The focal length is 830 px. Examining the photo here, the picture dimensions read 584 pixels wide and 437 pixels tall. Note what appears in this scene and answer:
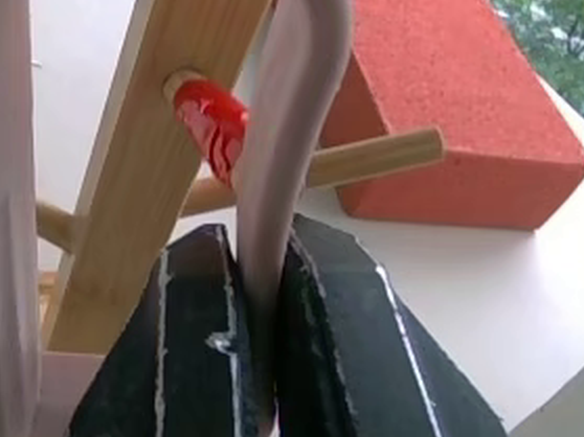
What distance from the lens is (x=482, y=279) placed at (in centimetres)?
38.3

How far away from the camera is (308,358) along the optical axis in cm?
7.2

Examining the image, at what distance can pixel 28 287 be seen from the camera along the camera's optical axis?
9.1 cm

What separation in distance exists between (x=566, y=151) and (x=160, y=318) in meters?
0.345

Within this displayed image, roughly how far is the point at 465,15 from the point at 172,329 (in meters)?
0.399

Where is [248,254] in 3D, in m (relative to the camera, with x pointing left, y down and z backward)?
(0.004, 0.003, -0.082)

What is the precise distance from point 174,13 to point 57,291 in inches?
3.22

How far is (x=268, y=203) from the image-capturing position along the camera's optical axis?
77 millimetres

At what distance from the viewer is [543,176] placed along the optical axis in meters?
0.390

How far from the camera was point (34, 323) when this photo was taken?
100 millimetres

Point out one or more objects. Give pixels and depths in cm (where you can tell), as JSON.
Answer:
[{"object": "loop handle", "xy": [281, 53]}, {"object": "red-tipped peg", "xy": [212, 126], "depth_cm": 12.9}]

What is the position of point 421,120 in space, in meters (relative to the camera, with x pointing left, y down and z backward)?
(-0.055, -0.043, -0.370)

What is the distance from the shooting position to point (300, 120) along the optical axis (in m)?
0.073

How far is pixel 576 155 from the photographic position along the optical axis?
0.392 metres
